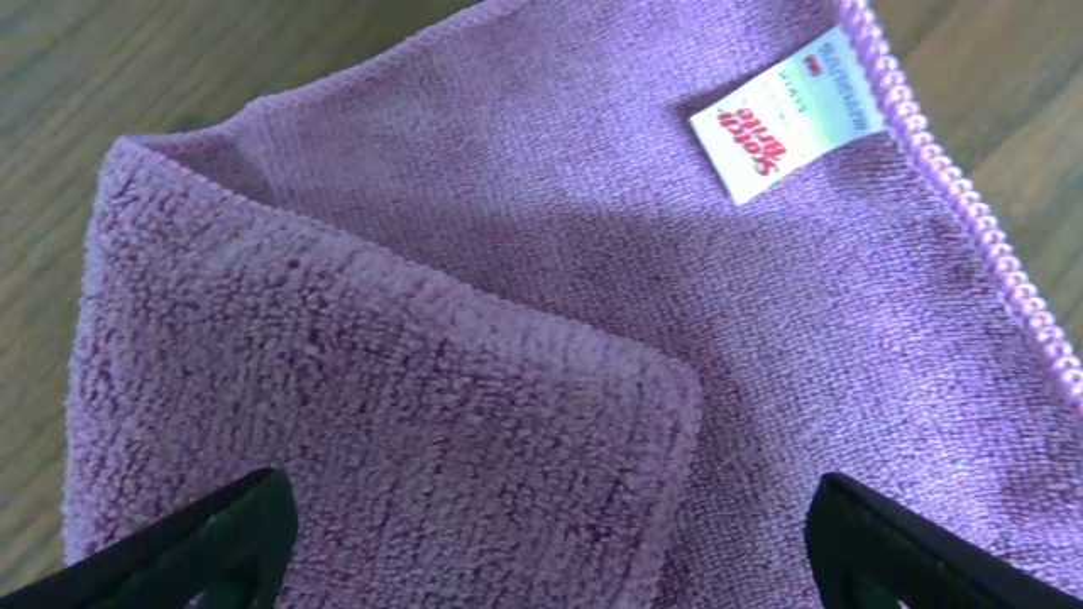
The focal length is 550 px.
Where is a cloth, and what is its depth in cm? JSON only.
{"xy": [491, 153], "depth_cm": 12.4}
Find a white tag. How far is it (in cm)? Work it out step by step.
Location: (799, 110)
Endpoints: (711, 158), (861, 76)
Size in the image = sqrt((861 - 711)**2 + (158 - 76)**2) = 171 px
True size ~ 3.6 cm
Distance from the camera = focal length * true size / size in the image = 550 * 3.6 / 171 = 11.6 cm
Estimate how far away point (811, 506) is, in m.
0.095
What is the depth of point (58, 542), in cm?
11.8
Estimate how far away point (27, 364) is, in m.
0.123
